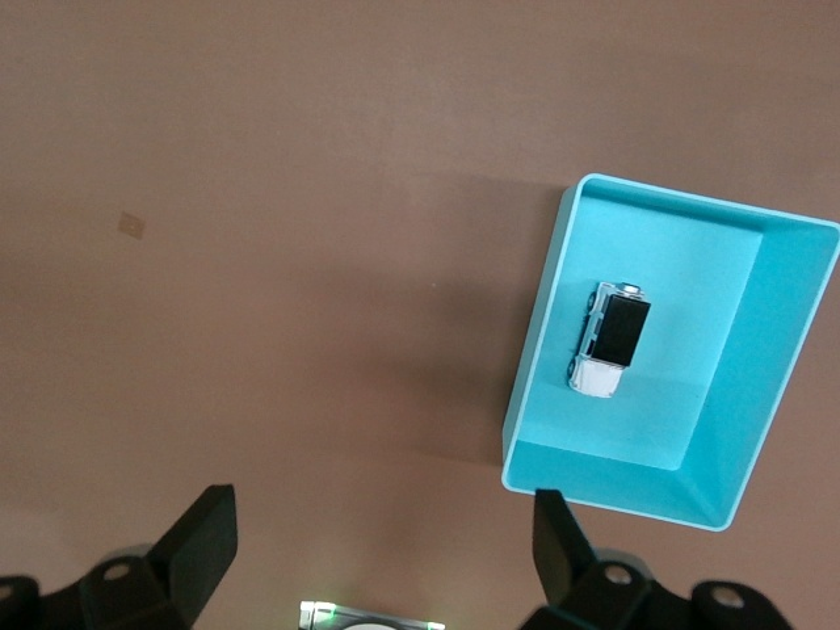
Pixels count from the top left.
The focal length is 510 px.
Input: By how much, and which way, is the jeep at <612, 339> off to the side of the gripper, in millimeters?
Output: Something like 211 mm right.
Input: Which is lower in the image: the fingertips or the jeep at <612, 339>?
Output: In the image, the fingertips appear lower than the jeep at <612, 339>.
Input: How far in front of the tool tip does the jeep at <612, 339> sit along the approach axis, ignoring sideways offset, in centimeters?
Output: The jeep at <612, 339>: 36 cm.
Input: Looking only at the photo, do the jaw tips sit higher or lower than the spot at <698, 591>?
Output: The jaw tips are higher in the photo.
